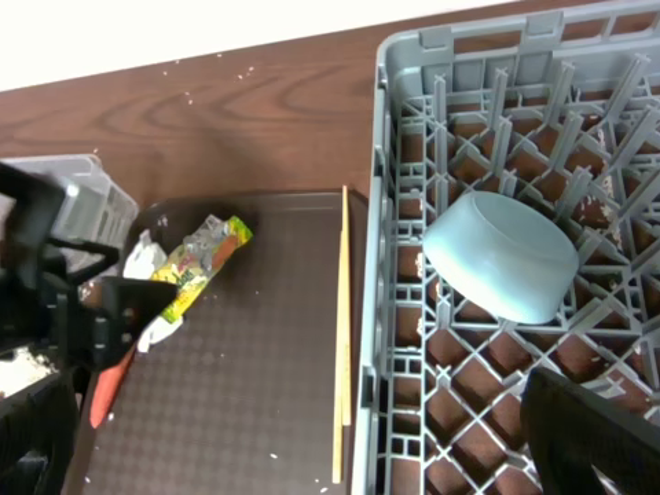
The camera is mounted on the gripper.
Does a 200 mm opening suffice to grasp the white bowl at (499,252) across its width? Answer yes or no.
Yes
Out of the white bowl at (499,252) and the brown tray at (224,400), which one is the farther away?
The brown tray
